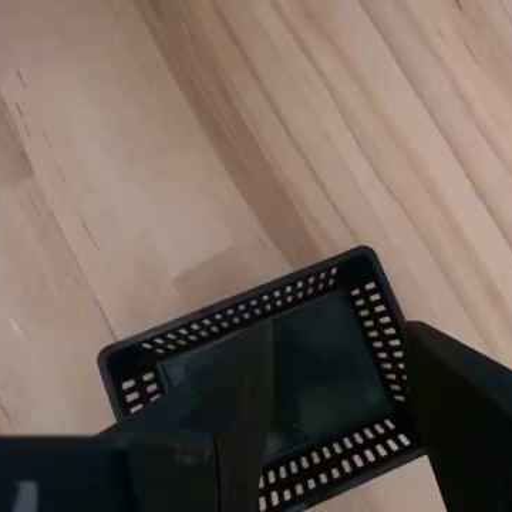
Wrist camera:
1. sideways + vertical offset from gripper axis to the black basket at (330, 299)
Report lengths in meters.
0.009 m right / 0.073 m down.
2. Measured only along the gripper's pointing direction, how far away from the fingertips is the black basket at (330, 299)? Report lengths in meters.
0.173 m.
